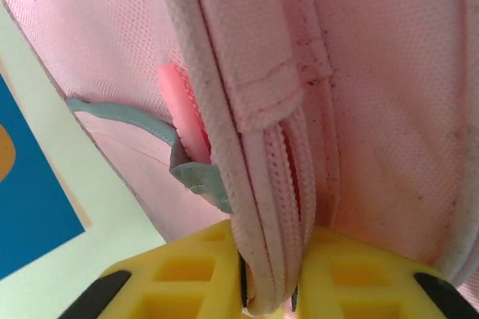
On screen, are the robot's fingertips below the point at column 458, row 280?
no

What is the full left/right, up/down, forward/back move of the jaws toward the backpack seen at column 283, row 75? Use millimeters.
right by 2 / up by 52 / back by 12

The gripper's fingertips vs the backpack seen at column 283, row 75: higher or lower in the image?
lower

